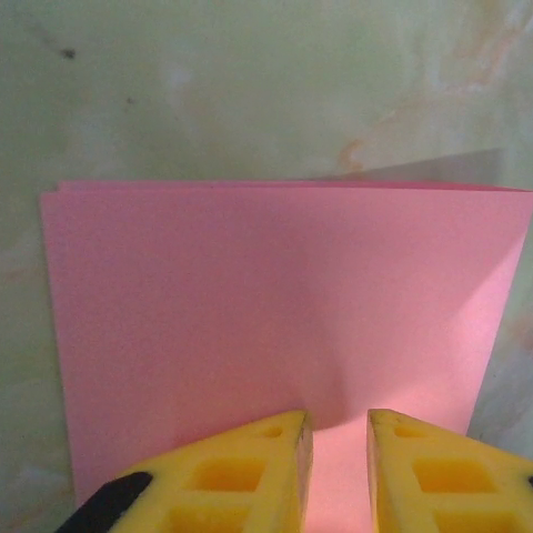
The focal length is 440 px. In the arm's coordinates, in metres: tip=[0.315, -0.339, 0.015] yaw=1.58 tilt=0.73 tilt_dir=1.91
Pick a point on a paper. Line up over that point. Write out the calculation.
Paper: pixel (219, 305)
Where the gripper would land: (337, 402)
Gap right in the picture: about -0.026 m
Gap up in the picture: about 0.030 m
Picture right, in the arm's axes = (cos(yaw), sin(yaw)) = (cos(1.58), sin(1.58)) = (-0.009, 1.000)
Picture up, in the arm's axes = (-sin(yaw), cos(yaw)) = (-1.000, -0.009)
Move = gap right * picture right + gap up * picture up = -0.026 * (-0.009, 1.000) + 0.030 * (-1.000, -0.009) = (-0.030, -0.026) m
Target = tip + move = (0.315, -0.339) + (-0.030, -0.026) = (0.285, -0.365) m
Distance to move = sqrt((-0.030)^2 + (-0.026)^2) = 0.040 m
Lined up before the move (within 0.02 m)? 0.040 >= 0.02, so no
